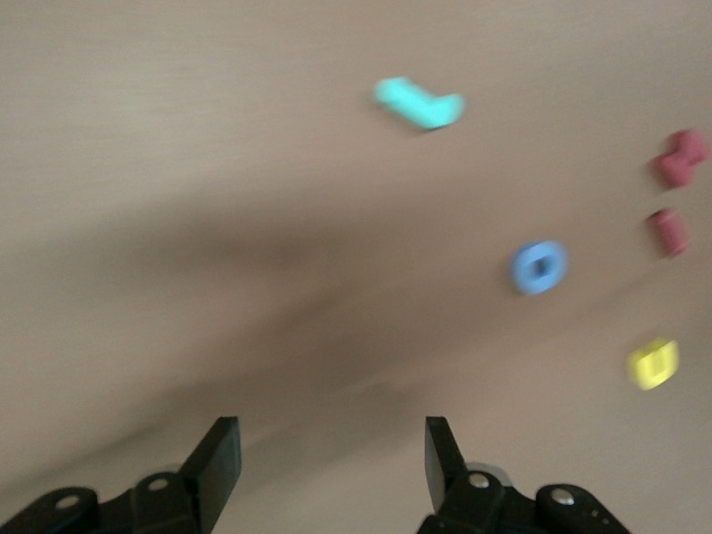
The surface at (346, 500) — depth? Looks like 8.3 inches.
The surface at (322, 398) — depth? Looks like 7.7 inches.
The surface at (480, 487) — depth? Looks like 4.2 inches.
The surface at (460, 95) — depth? Looks like 7.4 inches.
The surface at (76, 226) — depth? Looks like 6.0 inches.
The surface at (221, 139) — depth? Looks like 6.4 inches.
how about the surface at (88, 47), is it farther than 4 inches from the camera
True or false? true
